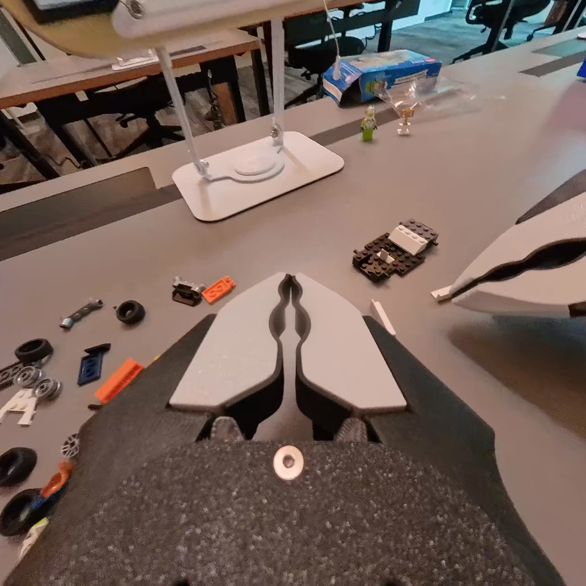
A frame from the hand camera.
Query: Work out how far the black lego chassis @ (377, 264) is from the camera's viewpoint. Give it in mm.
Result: 234 mm
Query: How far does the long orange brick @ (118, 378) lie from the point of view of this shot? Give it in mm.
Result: 184 mm
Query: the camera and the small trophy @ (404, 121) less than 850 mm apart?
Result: yes
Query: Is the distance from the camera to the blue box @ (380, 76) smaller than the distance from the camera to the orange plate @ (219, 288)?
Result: no
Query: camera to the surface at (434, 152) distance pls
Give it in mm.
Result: 355 mm
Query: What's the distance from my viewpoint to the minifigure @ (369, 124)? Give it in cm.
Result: 37.8 cm
